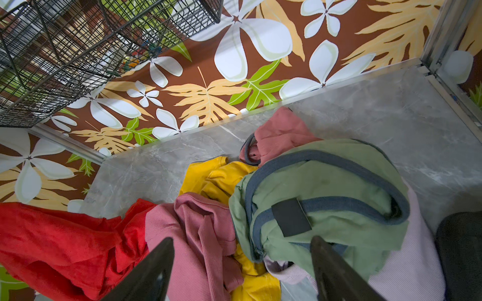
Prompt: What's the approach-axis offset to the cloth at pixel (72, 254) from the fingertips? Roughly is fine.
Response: Looks like 14 cm.

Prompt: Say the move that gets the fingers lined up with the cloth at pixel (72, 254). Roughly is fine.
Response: Correction is 30 cm left and 21 cm down.

